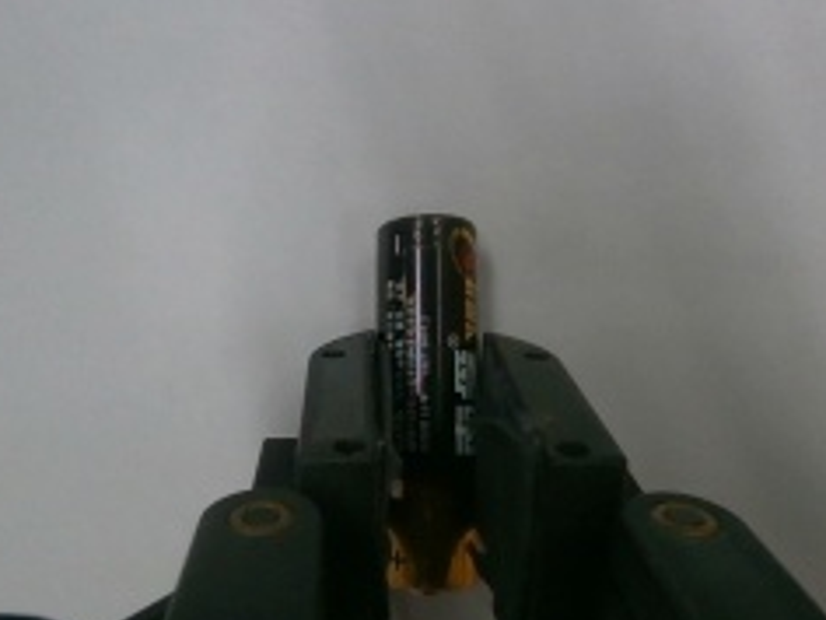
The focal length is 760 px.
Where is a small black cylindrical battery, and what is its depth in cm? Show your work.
Pixel: (428, 317)
Edge pixels: (428, 215), (428, 590)
Span in the image = 590 - 215 = 375 px
Real span ~ 4.5 cm
Distance from the camera = focal length * real span / span in the image = 760 * 4.5 / 375 = 9.1 cm
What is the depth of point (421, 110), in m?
0.119
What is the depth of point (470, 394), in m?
0.092
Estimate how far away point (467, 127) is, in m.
0.118
